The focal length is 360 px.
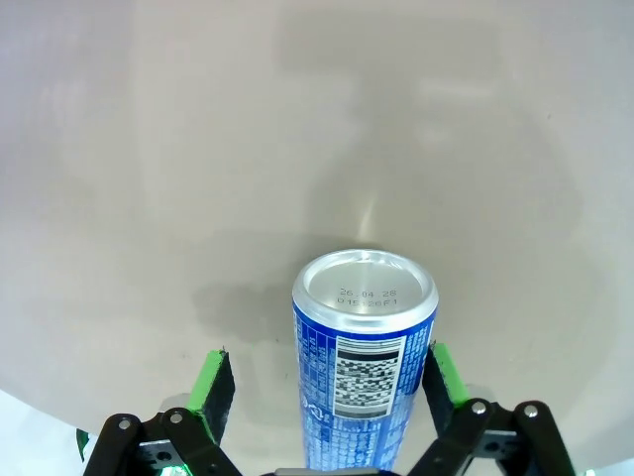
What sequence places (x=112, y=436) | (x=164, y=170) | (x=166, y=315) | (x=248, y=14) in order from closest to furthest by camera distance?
(x=112, y=436) → (x=248, y=14) → (x=164, y=170) → (x=166, y=315)

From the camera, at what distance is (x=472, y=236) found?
0.455ft

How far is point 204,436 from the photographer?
88mm

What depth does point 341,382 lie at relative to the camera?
0.420 ft

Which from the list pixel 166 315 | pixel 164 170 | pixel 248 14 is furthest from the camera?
pixel 166 315

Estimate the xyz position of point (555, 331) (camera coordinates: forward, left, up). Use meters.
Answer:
(0.153, -0.118, -0.043)

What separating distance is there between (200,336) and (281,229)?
0.082 metres

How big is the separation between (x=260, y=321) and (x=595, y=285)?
16.8 centimetres

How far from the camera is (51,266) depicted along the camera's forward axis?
0.592ft

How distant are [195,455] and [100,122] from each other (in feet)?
0.468

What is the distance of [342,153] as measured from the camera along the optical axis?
0.131 m

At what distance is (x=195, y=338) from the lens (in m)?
0.185

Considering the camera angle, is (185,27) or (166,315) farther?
(166,315)

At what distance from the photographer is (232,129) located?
0.132 meters

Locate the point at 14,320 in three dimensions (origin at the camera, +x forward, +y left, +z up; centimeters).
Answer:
(21.9, 25.8, -6.3)

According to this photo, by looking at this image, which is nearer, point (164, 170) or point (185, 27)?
point (185, 27)

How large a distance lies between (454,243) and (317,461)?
116 mm

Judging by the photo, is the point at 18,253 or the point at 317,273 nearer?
the point at 317,273

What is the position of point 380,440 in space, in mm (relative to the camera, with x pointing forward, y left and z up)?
(139, -25, -84)

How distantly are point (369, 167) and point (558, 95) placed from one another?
8.1 cm

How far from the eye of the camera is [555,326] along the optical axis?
15.2cm

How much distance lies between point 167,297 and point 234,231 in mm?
59

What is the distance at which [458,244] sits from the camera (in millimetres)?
141
